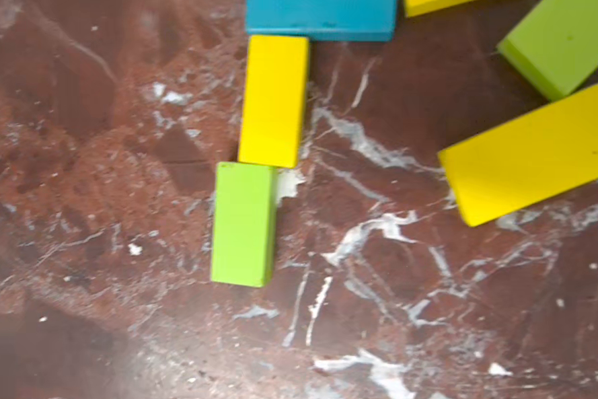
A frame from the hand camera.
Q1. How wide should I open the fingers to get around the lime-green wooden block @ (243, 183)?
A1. Around 2.7 cm.

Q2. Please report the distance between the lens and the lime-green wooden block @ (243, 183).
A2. Around 19.6 cm.

